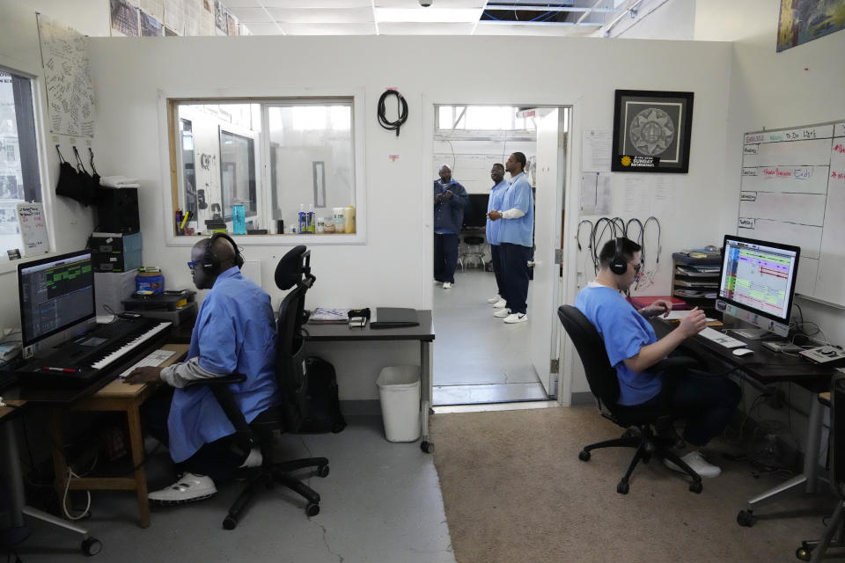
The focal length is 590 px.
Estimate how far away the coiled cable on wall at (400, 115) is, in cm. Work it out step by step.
Edges: (395, 89), (395, 135)
True size ≈ 27.1 cm
Size in pixels = 135 - 89 = 46 px
Depth = focal length * true size / size in pixels = 590 * 27.1 / 46 = 347.6 cm
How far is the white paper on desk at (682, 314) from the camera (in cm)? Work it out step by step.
Edges: (661, 318), (714, 318)
True size ≈ 30.0 cm
Size in pixels = 714 - 661 = 53 px
Depth = focal length * true size / size in pixels = 590 * 30.0 / 53 = 334.0 cm
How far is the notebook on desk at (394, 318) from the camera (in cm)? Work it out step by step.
Edges: (370, 322), (419, 320)
True size ≈ 27.7 cm
Size in pixels = sqrt((419 - 370)^2 + (322 - 320)^2) = 49 px
Depth = focal length * true size / size in pixels = 590 * 27.7 / 49 = 333.5 cm
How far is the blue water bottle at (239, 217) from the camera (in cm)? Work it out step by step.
Edges: (238, 204), (240, 234)
True size ≈ 19.0 cm
Size in pixels = sqrt((240 - 238)^2 + (234 - 204)^2) = 30 px
Depth = focal length * true size / size in pixels = 590 * 19.0 / 30 = 373.7 cm
